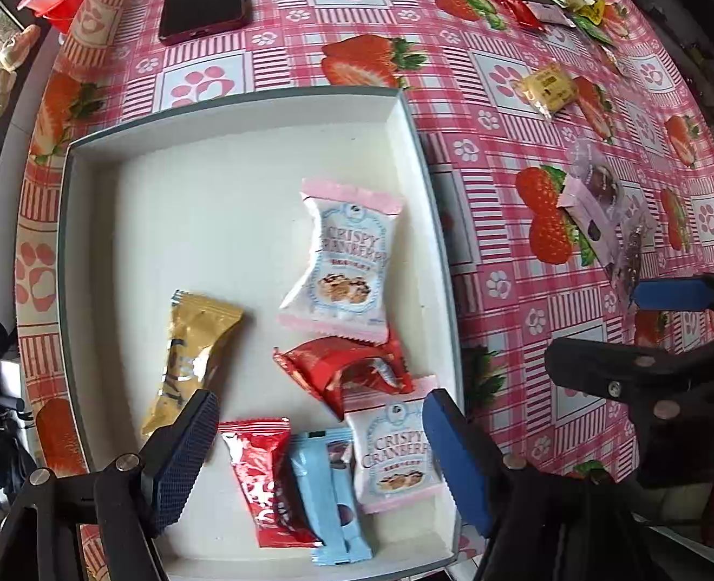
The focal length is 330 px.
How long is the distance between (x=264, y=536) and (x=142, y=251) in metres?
0.177

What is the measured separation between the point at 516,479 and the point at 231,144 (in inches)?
8.15

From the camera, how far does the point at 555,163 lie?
21.8 centimetres

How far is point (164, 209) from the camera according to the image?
0.545ft

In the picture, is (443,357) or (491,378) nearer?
(443,357)

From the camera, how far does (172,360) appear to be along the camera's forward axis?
0.143m

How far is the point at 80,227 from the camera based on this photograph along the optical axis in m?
0.143

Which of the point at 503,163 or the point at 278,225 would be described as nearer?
the point at 278,225

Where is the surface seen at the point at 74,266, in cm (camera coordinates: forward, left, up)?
(13.5, 15.5, 1.6)

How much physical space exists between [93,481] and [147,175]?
175 mm

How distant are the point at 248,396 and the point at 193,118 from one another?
159mm

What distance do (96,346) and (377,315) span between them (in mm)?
163

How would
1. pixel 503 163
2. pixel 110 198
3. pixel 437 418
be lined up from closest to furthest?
pixel 437 418 → pixel 110 198 → pixel 503 163

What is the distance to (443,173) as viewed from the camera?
0.652 ft

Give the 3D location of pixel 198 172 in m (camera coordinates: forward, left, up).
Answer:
(0.171, 0.091, 0.071)

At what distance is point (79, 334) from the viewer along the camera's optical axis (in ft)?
0.440

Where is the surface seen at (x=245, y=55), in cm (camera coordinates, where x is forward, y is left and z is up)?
(18.7, 7.5, 17.2)

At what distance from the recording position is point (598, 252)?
0.209 metres

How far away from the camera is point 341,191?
16.9 cm

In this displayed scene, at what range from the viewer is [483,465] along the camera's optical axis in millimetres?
70

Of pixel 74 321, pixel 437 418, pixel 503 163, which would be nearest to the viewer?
pixel 437 418

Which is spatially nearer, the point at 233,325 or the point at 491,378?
the point at 233,325

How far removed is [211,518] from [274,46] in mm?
322
